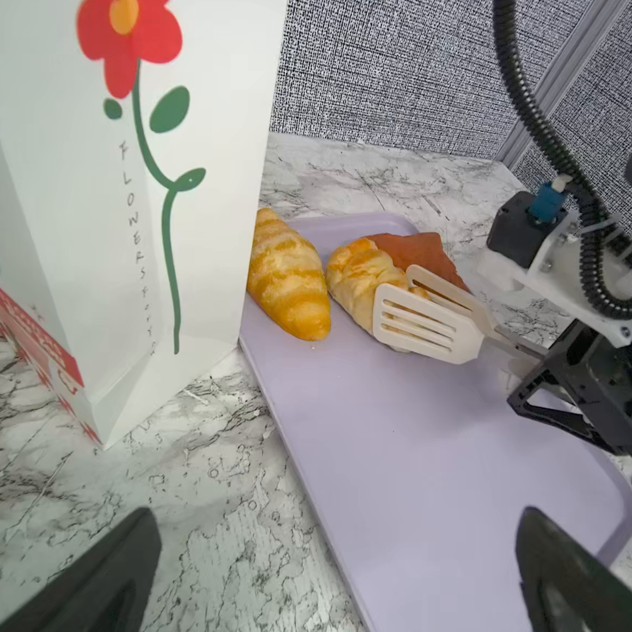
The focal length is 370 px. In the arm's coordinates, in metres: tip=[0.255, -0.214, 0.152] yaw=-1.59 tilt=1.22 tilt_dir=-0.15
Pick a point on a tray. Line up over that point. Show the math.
Tray: at (421, 464)
Going straight down, the gripper lands at: (245, 605)
Error right in the image ≈ 0.120 m
Error up in the image ≈ 0.084 m
Image right, in the arm's axes = (cos(yaw), sin(yaw)) = (cos(-1.59), sin(-1.59)) = (-0.019, -1.000)
Image up, in the arm's axes = (-sin(yaw), cos(yaw)) = (1.000, -0.019)
Move = error right * image right + error up * image up = 0.120 * (-0.019, -1.000) + 0.084 * (1.000, -0.019) = (0.082, -0.122) m
New position = tip + move = (0.255, -0.214) + (0.082, -0.122) = (0.337, -0.336) m
Distance to move = sqrt(0.082^2 + (-0.122)^2) = 0.147 m
Lined up before the move (within 0.02 m)? 0.147 >= 0.02, so no
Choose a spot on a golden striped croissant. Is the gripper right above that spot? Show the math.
Golden striped croissant: at (287, 282)
Going straight down, the gripper lands at: (245, 605)
Error right in the image ≈ -0.001 m
Error up in the image ≈ 0.196 m
Image right, in the arm's axes = (cos(yaw), sin(yaw)) = (cos(-1.59), sin(-1.59)) = (-0.019, -1.000)
Image up, in the arm's axes = (-sin(yaw), cos(yaw)) = (1.000, -0.019)
Move = error right * image right + error up * image up = -0.001 * (-0.019, -1.000) + 0.196 * (1.000, -0.019) = (0.196, -0.003) m
New position = tip + move = (0.255, -0.214) + (0.196, -0.003) = (0.451, -0.217) m
Distance to move = sqrt(0.196^2 + (-0.003)^2) = 0.196 m
Lined up (within 0.02 m)? 0.196 >= 0.02, so no
